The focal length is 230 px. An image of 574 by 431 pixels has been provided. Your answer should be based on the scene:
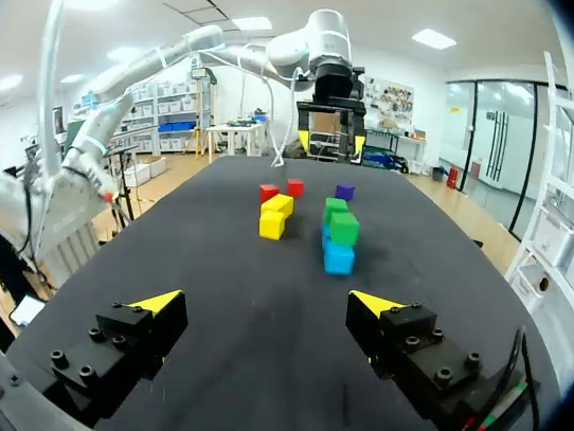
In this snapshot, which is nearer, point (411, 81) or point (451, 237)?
point (451, 237)

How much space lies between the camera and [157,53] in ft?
1.633

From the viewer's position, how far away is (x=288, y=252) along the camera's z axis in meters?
0.304

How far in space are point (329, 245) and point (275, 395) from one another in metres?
0.184

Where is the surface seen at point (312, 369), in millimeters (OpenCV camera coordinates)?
(24, 128, 154)

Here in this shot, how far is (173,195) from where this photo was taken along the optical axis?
448mm

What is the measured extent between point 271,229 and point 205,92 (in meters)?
4.626

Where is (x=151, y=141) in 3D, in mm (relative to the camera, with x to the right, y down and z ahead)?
(-2863, -1599, 3971)

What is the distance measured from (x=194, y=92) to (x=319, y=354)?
4814mm

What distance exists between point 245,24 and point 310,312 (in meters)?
4.295

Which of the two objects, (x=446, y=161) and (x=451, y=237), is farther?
(x=446, y=161)

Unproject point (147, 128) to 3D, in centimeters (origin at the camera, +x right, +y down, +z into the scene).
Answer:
(-228.6, -145.3, 298.8)

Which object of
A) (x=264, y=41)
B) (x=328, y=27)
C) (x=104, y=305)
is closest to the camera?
(x=104, y=305)

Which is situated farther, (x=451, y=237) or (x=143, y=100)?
(x=143, y=100)

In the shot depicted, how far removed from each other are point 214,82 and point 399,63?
3872mm

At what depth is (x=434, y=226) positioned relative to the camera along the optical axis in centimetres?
40.6

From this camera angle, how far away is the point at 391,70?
11.645 feet

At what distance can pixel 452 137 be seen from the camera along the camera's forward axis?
364.2 centimetres

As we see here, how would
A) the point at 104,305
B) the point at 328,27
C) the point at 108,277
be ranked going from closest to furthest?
the point at 104,305 → the point at 108,277 → the point at 328,27

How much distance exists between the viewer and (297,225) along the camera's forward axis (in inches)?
14.71

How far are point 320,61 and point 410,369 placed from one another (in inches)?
18.99

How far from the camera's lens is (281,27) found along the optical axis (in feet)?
9.868

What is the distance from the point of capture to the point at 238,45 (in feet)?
1.837
